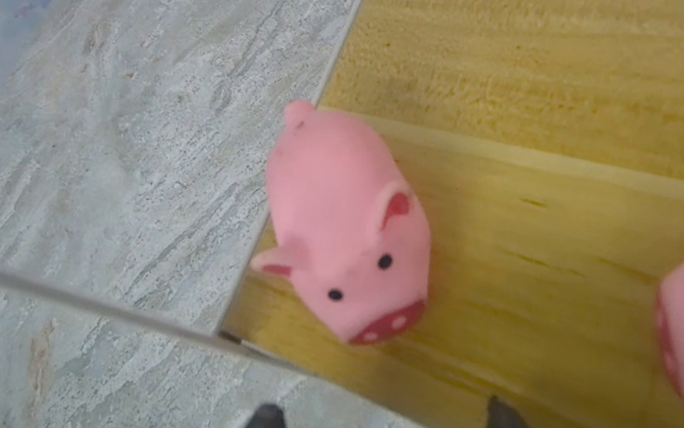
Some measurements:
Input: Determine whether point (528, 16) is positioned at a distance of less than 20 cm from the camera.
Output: Yes
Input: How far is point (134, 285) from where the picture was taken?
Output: 37.6 cm
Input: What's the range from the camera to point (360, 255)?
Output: 10.7 cm
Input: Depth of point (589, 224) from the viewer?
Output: 11.4 cm
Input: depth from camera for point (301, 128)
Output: 12.0 cm
